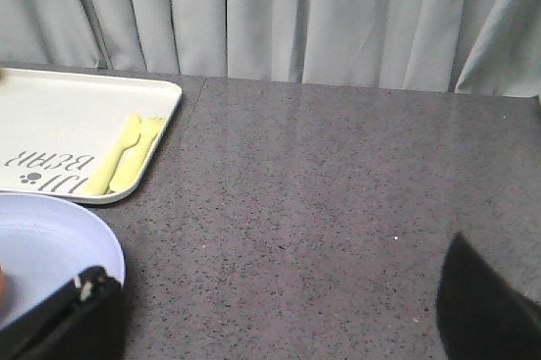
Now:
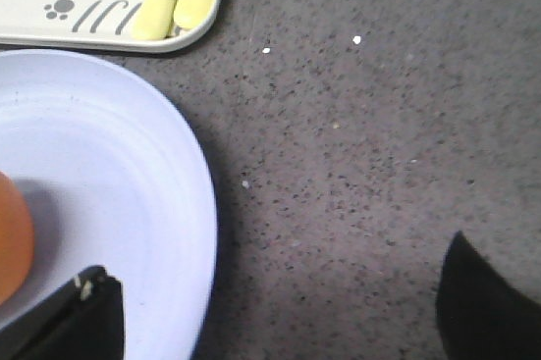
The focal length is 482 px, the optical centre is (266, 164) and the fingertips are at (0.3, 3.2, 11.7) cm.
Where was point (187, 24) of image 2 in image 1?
[117, 188]
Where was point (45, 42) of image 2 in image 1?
[19, 194]
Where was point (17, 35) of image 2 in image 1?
[0, 188]
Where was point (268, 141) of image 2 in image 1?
[161, 254]
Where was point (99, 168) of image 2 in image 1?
[48, 264]
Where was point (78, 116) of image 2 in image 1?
[38, 234]
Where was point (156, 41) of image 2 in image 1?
[96, 196]
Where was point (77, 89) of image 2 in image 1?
[41, 218]
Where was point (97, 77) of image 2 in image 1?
[57, 209]
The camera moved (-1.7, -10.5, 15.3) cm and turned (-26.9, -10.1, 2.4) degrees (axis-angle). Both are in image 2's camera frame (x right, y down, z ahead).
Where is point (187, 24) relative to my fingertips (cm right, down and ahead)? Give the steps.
Match in image 1: (117, 188)
Lens distortion: small
Without the rotation = (117, 188) rotated by (26.9, 10.1, -2.4) degrees = (195, -43)
Disparity in y = -43 - 24 = -67 px
Pixels from centre = -43 - 164 = -207 px
Depth = (focal length * move down - pixels from centre * move ahead) / disparity = (482 * (-10.5) - (-207) * 15.3) / (-67) = (-5061 - (-3167.1)) / (-67) = -1893.9 / (-67) = 28.3 cm
Right of the camera = (x - centre x) * depth / focal length = (187 - 266) * 28.3 / 482 = -4.6 cm
Down from the camera = (y - centre y) * depth / focal length = (24 - 164) * 28.3 / 482 = -8.2 cm
Offset = (right, down, depth) - fingertips = (-4.6, -8.2, 28.3) - (0.3, 3.2, 11.7) = (-4.9, -11.4, 16.6) cm
Would the fingertips close on that exact spot? no
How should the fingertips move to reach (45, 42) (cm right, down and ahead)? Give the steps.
Match in image 1: (19, 194)
Lens distortion: small
Without the rotation = (19, 194) rotated by (26.9, 10.1, -2.4) degrees = (102, -29)
Disparity in y = -29 - 42 = -71 px
Pixels from centre = -29 - 164 = -193 px
Depth = (focal length * move down - pixels from centre * move ahead) / disparity = (482 * (-10.5) - (-193) * 15.3) / (-71) = (-5061 - (-2952.9)) / (-71) = -2108.1 / (-71) = 29.7 cm
Right of the camera ≈ -13.5 cm
Down from the camera ≈ -7.4 cm
Offset = (right, down, depth) - fingertips = (-13.5, -7.4, 29.7) - (0.3, 3.2, 11.7) = (-13.8, -10.6, 18.0) cm
Would the fingertips close on that exact spot? no
